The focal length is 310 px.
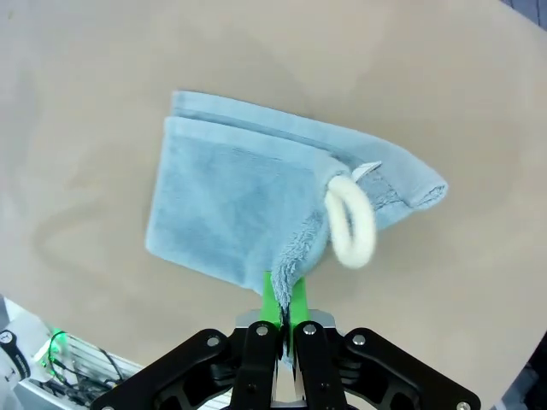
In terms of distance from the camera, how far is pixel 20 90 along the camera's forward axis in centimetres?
30.4

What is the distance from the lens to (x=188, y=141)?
1.001ft

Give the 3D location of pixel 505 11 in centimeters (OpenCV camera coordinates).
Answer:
(27.3, -23.5, 23.5)

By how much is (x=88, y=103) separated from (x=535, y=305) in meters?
0.658

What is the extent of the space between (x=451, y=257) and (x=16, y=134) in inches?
23.35

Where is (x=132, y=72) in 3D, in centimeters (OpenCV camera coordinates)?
(-15.5, -15.1, 29.1)

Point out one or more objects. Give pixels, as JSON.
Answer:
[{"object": "little white loop tag", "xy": [351, 223]}]

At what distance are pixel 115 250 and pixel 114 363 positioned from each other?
16.38 inches

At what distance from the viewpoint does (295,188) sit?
0.307 metres

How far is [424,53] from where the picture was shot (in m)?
0.263

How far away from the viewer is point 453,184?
11.59 inches

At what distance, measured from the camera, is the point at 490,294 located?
323 mm

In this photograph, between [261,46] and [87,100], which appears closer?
[261,46]

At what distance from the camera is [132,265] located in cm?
35.0

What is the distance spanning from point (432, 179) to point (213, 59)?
0.250 metres

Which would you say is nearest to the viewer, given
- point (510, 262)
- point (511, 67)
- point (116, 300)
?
point (511, 67)

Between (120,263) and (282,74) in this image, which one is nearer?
(282,74)

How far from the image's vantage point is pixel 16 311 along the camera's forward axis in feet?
1.806
